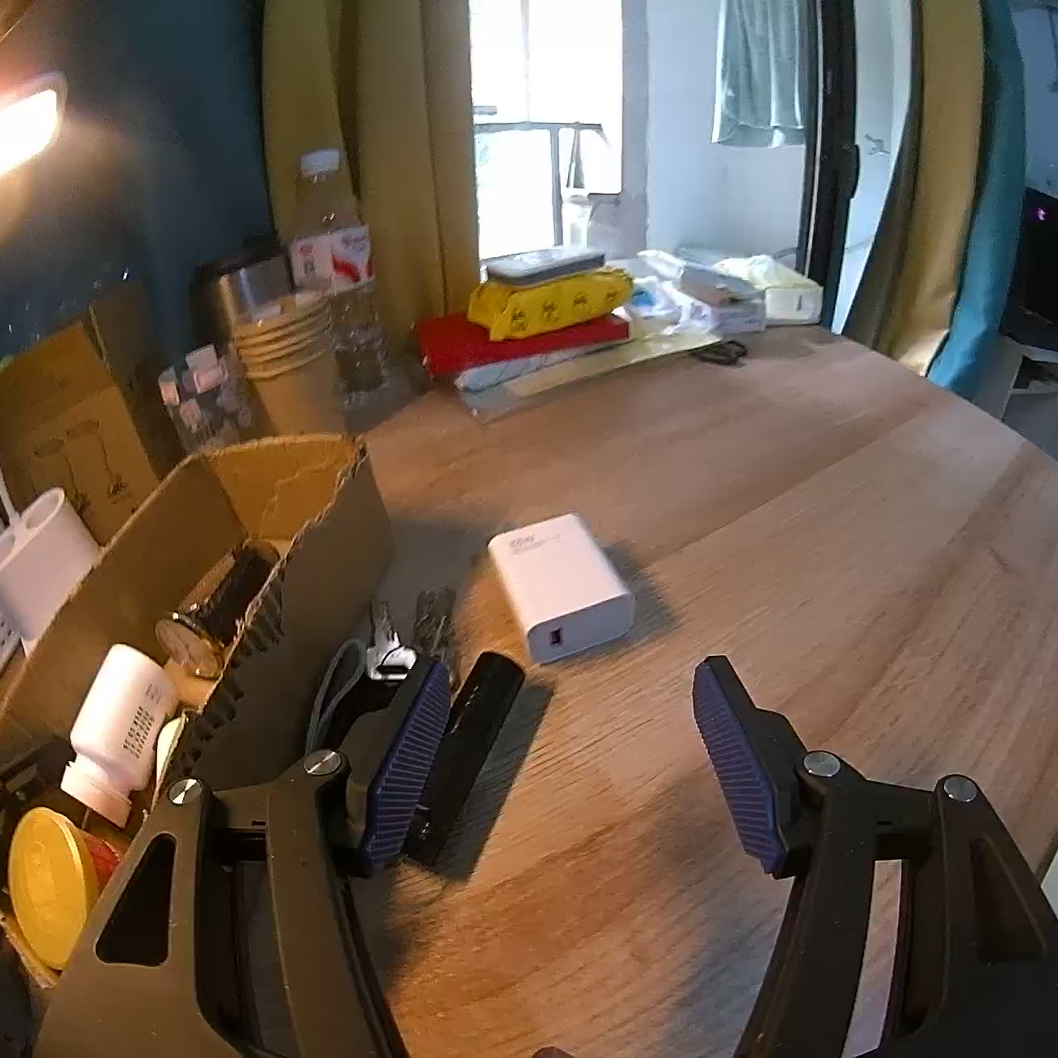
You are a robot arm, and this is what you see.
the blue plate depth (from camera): Not in this picture.
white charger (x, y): x=562, y=587
